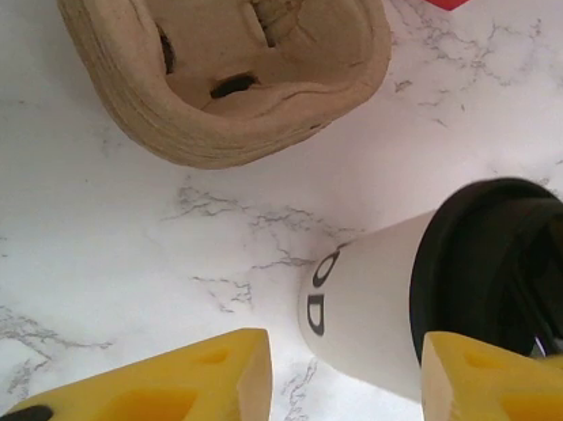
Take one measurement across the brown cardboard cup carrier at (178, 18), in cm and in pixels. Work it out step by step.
Real span ~ 11.3 cm
Opposite edges: (64, 18), (384, 18)
Span in pixels = 384 - 64 = 320 px
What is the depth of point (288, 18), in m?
0.22
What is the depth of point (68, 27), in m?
0.18
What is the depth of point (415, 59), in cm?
32.4
